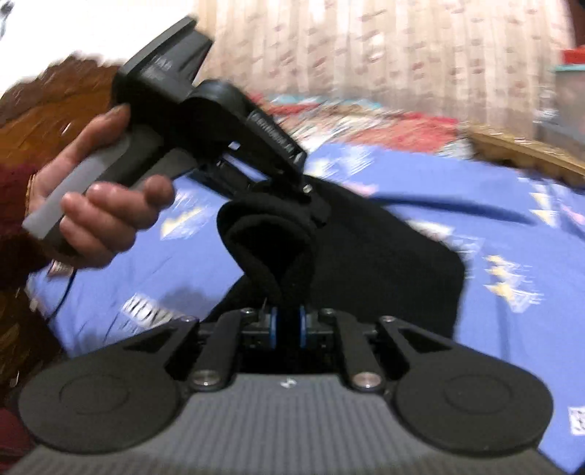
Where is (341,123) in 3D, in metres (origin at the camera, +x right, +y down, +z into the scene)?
(0.186, -0.363, 0.828)

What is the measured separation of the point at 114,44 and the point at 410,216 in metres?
1.825

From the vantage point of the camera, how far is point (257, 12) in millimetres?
1189

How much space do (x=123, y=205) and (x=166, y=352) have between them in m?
0.113

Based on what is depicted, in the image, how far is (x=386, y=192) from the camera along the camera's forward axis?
21.64 inches

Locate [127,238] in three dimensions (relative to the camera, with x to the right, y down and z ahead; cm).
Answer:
(-10.0, 0.3, 15.3)

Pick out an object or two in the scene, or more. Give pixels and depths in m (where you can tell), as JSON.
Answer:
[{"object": "blue sheet", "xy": [512, 227], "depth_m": 0.393}, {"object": "pants", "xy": [384, 255]}]

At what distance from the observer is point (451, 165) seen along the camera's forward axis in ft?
1.780

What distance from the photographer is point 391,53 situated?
3.368 ft

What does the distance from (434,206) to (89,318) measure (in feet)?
2.153

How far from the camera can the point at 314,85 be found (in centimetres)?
128.6

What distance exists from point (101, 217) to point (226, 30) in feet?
5.644

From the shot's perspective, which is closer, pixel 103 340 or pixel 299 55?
pixel 103 340

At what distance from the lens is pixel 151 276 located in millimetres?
382

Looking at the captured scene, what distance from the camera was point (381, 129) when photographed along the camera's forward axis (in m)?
0.723

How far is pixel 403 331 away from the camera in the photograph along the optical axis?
7.9 cm

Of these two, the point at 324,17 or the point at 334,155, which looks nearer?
the point at 334,155
